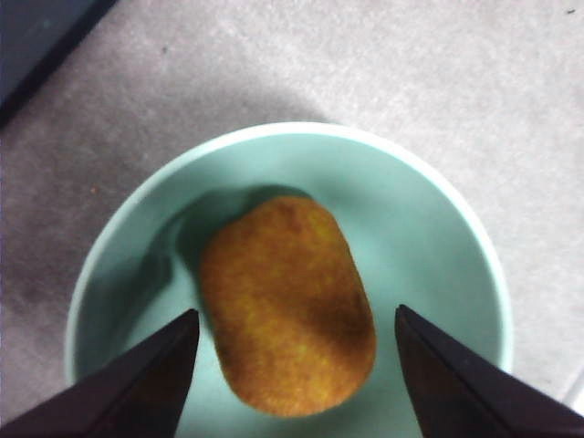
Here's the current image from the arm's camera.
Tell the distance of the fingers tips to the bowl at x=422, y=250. Roughly 2.0 inches.
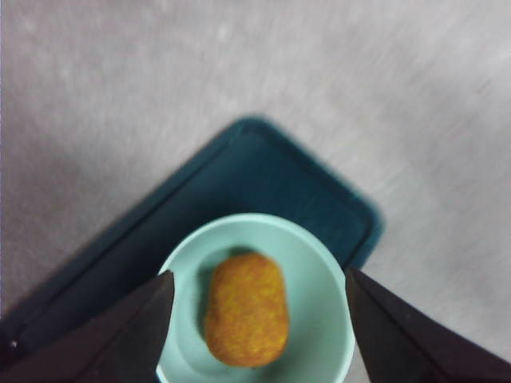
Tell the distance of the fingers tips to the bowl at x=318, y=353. Roughly 5.2 inches.
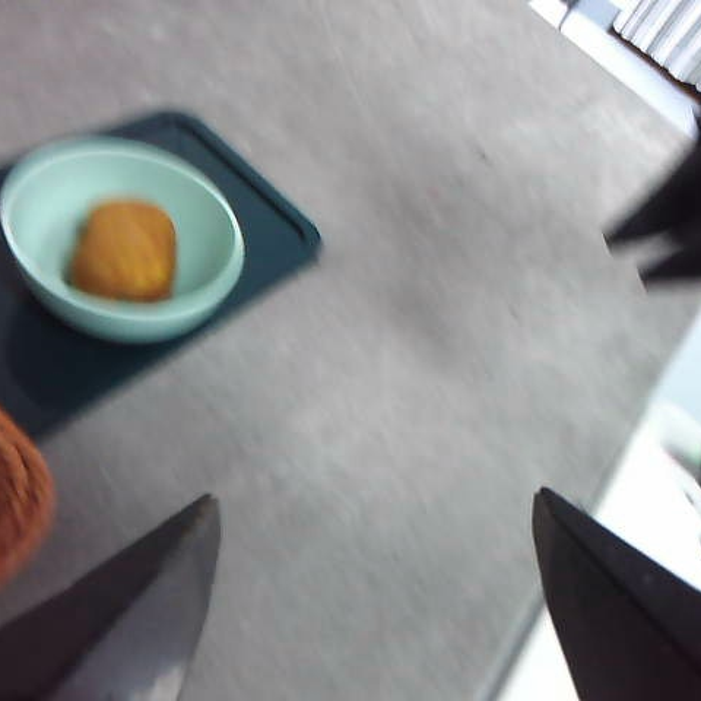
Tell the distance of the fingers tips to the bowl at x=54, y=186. Roughly 13.3 inches.
